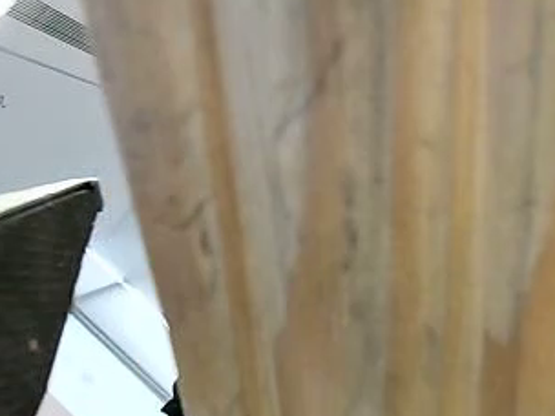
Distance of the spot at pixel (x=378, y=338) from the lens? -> Relative to the camera, the spot at pixel (x=378, y=338) sits at a depth of 70 millimetres.
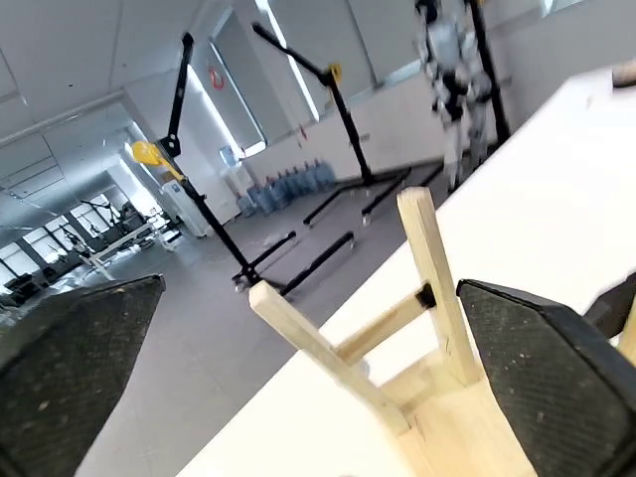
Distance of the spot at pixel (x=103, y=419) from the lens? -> Relative to the camera, the spot at pixel (x=103, y=419) sits at a depth of 69 millimetres.
